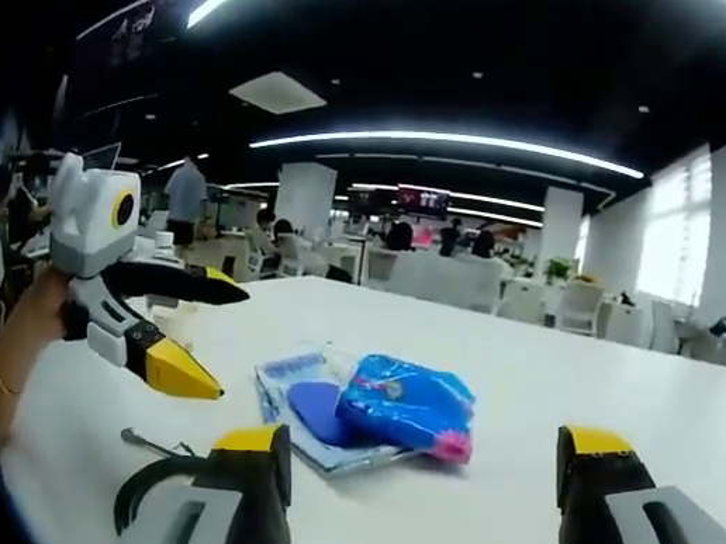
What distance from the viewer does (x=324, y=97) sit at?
356.8 centimetres

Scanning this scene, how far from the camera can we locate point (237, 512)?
53 millimetres

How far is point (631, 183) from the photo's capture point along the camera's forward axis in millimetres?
3451

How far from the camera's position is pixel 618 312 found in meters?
2.193

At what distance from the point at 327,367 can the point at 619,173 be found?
216.11 inches

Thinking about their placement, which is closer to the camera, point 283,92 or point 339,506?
point 339,506

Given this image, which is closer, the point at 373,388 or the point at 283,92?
the point at 373,388

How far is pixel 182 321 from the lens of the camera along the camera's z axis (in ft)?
1.086

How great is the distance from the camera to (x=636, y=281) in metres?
2.940

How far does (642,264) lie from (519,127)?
265.2cm

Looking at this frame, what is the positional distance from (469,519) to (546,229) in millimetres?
5589

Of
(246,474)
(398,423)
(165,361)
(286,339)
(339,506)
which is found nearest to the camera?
(246,474)

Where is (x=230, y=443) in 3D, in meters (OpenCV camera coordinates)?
(-0.051, 0.059, 0.087)

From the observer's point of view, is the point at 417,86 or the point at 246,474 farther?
the point at 417,86

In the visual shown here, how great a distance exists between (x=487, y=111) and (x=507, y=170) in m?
1.968

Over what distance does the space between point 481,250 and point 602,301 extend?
1.434m

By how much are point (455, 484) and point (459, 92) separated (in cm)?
368.5

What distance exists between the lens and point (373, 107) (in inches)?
146.11

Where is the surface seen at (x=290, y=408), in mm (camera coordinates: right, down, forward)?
(-88, 151, 309)

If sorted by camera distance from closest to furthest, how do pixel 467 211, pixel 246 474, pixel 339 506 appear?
pixel 246 474 < pixel 339 506 < pixel 467 211

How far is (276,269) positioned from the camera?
3.564 m

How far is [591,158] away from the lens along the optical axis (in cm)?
312.2

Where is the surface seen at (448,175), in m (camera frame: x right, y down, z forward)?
(1.505, -1.818, 5.147)
